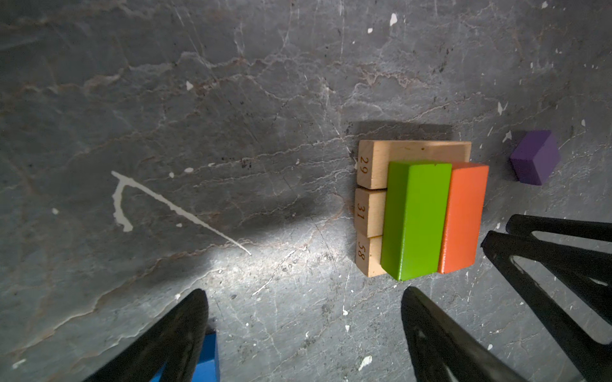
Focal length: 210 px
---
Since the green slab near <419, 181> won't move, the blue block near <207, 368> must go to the right in the image to meet it.
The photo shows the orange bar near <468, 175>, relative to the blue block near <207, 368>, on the right.
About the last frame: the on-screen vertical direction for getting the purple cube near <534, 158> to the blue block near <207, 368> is down
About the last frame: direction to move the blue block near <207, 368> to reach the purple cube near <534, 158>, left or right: right
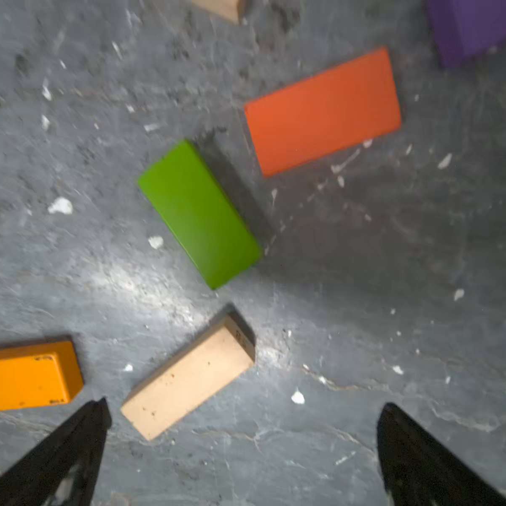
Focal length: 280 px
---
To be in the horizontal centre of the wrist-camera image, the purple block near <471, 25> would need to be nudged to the left.
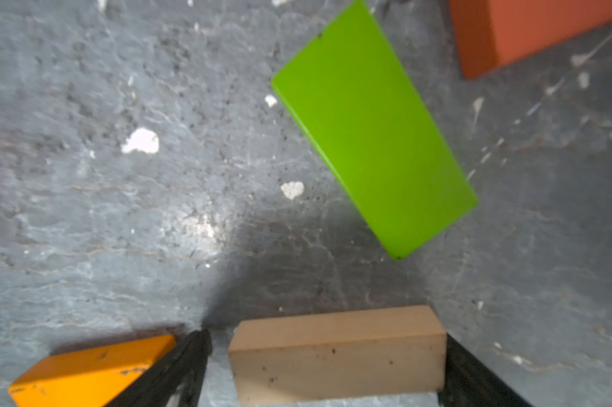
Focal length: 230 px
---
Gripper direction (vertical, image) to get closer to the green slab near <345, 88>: up.
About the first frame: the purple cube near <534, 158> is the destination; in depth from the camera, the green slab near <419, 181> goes farther
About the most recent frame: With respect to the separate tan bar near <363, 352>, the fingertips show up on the left side of the frame.
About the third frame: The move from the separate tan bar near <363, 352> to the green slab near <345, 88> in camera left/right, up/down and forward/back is 0.8 cm to the left, 7.5 cm up and 2.0 cm back.
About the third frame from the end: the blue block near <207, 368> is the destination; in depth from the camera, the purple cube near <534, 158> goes closer
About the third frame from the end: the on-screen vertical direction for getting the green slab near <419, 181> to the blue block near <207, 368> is down
